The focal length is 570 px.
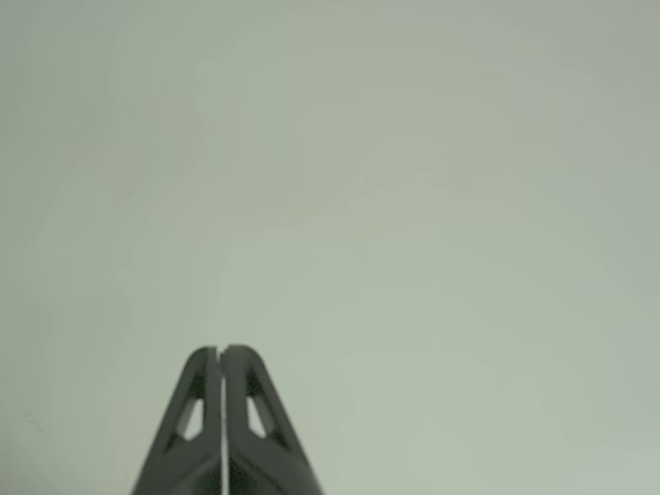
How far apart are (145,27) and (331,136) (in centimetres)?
23.7

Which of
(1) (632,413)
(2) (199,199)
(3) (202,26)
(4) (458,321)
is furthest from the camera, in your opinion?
(1) (632,413)

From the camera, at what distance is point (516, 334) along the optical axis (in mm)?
819

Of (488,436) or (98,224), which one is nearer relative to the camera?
(98,224)

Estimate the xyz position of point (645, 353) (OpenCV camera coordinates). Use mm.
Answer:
(422, 147, 852)

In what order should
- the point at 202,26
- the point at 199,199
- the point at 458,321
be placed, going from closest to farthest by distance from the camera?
1. the point at 202,26
2. the point at 199,199
3. the point at 458,321

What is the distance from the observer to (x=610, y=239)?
2.571 feet

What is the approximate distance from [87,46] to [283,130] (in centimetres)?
23.6

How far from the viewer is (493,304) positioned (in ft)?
2.621

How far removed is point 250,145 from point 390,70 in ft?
0.561

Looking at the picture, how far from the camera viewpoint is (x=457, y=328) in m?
0.806

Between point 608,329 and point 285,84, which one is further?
point 608,329

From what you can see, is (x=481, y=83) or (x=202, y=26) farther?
(x=481, y=83)

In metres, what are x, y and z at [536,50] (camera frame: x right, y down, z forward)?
(0.214, -0.207, 0.687)

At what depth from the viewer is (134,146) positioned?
25.78 inches

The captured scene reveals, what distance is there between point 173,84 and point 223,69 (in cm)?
5.8

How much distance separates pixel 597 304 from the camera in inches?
32.15

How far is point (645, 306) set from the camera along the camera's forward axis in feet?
2.709

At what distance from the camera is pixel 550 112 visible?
71.4 cm

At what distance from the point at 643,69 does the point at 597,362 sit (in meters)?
0.378

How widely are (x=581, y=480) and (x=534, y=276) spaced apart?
0.375 meters

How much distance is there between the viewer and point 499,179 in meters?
0.736

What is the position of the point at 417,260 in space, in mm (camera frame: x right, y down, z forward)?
(108, 19, 762)
